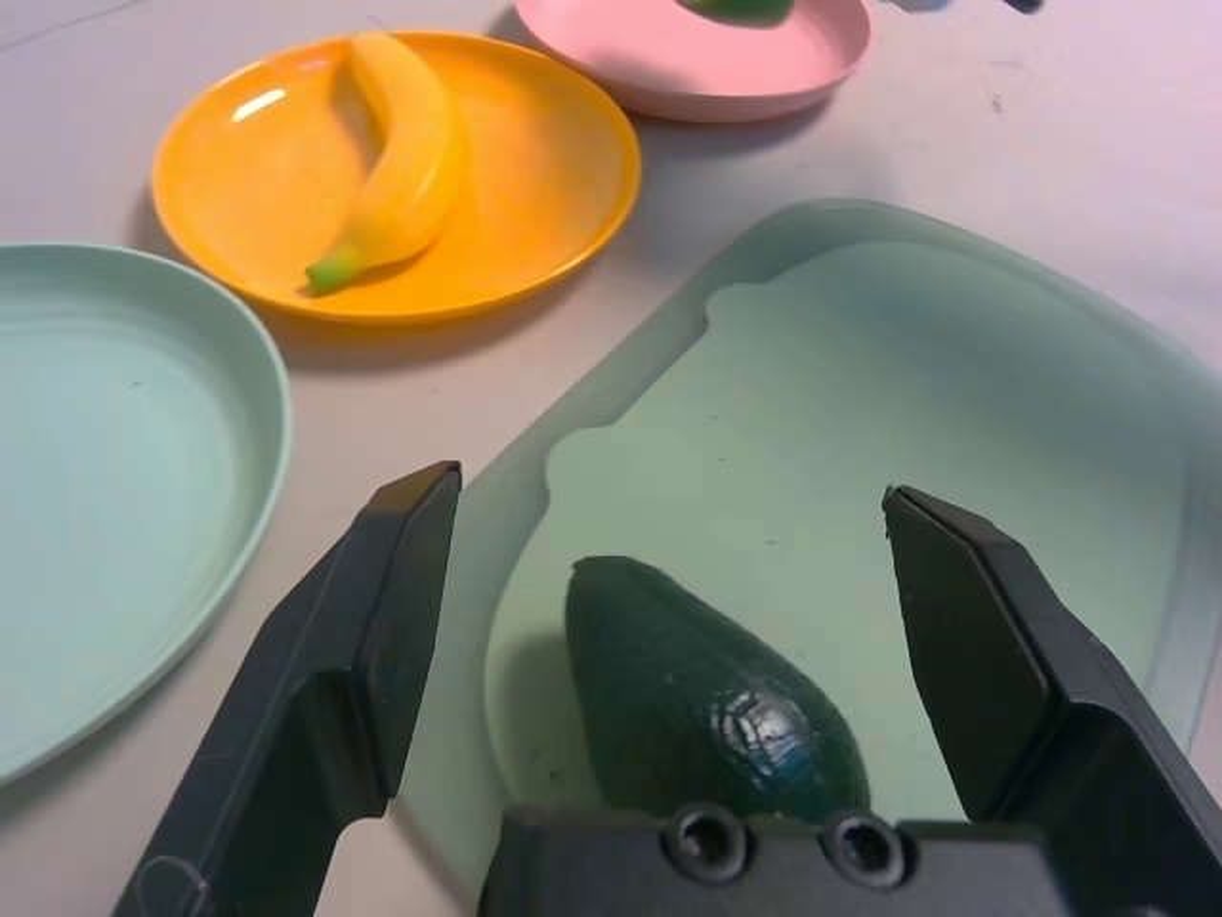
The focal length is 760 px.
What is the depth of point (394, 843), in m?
0.197
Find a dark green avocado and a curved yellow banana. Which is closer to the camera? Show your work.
Dark green avocado: at (697, 715), depth ≈ 15.1 cm
Curved yellow banana: at (405, 201), depth ≈ 30.4 cm
Depths: 15.1 < 30.4
Closer to the camera: dark green avocado
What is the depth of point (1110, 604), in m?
0.238
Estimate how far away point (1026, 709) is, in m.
0.082
